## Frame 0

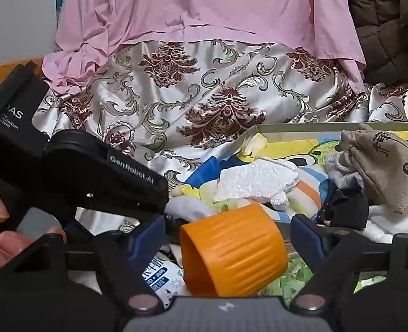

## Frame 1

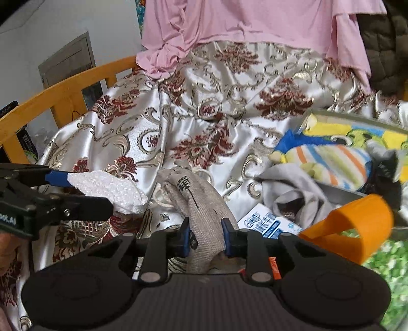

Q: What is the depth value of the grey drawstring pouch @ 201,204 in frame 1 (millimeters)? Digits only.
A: 135
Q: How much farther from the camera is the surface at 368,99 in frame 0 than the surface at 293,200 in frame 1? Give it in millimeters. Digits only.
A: 424
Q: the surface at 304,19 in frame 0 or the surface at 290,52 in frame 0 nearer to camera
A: surface at 290,52 in frame 0
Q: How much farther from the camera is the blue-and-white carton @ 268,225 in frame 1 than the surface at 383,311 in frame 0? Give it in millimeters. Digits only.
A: 156
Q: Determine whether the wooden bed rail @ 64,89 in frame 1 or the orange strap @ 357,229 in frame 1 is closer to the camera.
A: orange strap
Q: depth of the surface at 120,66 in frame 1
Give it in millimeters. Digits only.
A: 614
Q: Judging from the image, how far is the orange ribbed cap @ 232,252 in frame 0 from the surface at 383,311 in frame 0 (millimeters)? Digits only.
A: 84
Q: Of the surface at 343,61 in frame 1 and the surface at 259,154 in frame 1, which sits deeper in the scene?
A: surface at 343,61 in frame 1
